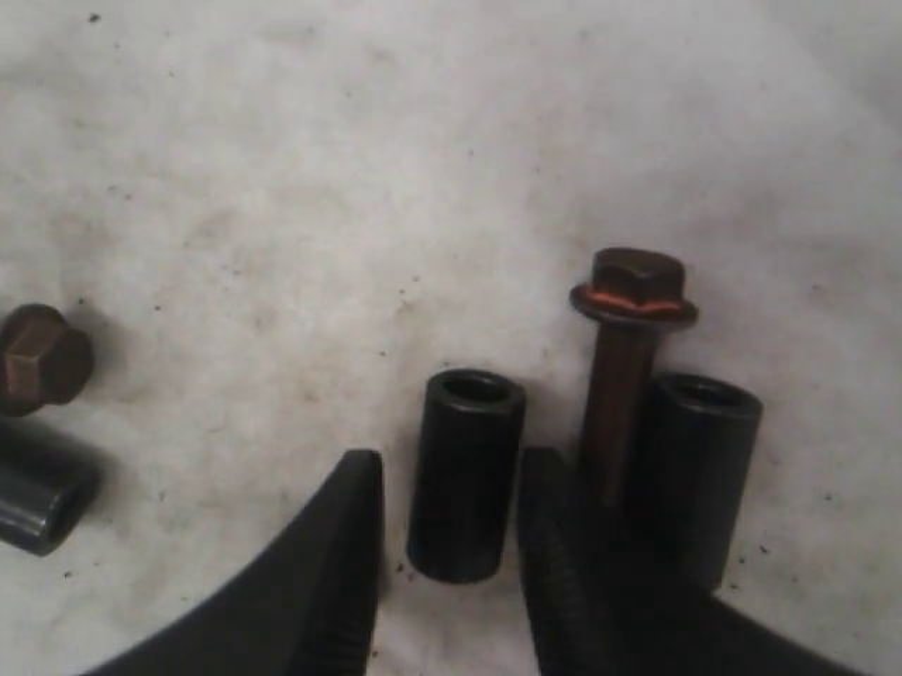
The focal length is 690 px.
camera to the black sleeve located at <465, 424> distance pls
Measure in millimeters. 113 mm
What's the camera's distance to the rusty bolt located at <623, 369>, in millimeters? 114 mm
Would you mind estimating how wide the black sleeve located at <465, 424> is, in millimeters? 17 mm
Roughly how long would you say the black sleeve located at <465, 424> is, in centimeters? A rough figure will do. 4 cm
